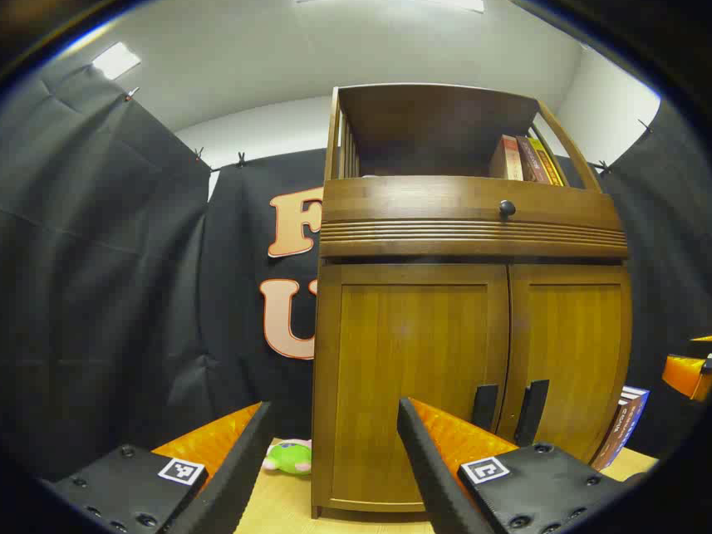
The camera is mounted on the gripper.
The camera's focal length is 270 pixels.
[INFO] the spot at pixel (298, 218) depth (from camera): 1017 millimetres
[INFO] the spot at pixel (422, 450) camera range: 89 millimetres
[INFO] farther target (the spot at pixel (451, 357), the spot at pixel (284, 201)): the spot at pixel (284, 201)
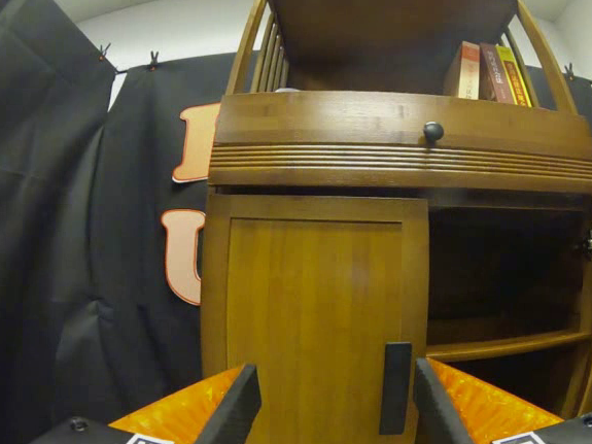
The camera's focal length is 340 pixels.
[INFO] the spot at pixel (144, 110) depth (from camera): 1100 millimetres
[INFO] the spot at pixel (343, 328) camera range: 375 millimetres
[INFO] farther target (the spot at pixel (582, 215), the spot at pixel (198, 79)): the spot at pixel (198, 79)
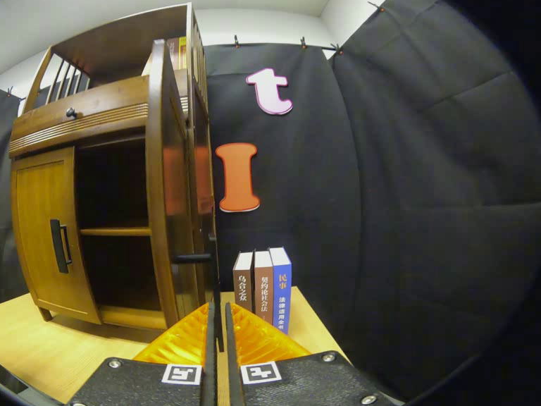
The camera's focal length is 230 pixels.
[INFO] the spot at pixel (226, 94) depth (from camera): 935 millimetres
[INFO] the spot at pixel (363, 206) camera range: 1037 millimetres
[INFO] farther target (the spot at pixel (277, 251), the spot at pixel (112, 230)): the spot at pixel (277, 251)
